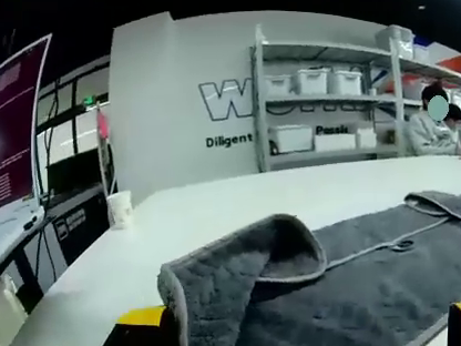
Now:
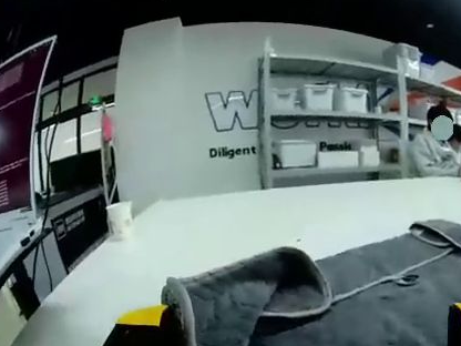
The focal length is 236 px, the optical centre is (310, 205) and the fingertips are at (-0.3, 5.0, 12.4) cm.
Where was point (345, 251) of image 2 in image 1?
[341, 221]
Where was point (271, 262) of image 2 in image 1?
[265, 231]
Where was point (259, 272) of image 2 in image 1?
[254, 242]
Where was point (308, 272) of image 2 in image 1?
[302, 238]
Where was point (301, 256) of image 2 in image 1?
[295, 223]
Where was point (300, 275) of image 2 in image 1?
[295, 243]
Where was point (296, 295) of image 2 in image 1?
[291, 263]
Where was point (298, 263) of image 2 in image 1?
[292, 230]
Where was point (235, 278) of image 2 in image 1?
[231, 251]
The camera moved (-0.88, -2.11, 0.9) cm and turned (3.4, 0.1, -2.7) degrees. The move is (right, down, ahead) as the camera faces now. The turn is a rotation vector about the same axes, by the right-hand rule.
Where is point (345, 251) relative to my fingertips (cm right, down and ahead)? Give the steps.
Match in image 1: (341, 221)
Lens distortion: too large to triangulate
Depth ~ 37.4 cm
Right of the camera = (x - centre x) * depth / focal length = (345 - 310) * 37.4 / 236 = 5.5 cm
Down from the camera = (y - centre y) * depth / focal length = (251 - 205) * 37.4 / 236 = 7.3 cm
From the fingertips = (right, down, depth) - fingertips = (5.5, 7.3, 37.4) - (-0.3, 5.0, 12.4) = (5.8, 2.3, 25.0) cm
Between the fingers? no
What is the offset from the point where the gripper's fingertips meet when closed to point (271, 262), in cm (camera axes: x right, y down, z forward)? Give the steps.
Match in image 1: (265, 231)
Lens distortion: too large to triangulate
Depth ~ 24.6 cm
Right of the camera ~ -4.1 cm
Down from the camera ~ 6.1 cm
From the fingertips = (right, down, depth) - fingertips = (-4.1, 6.1, 24.6) - (-0.3, 5.0, 12.4) = (-3.8, 1.1, 12.2) cm
Between the fingers? no
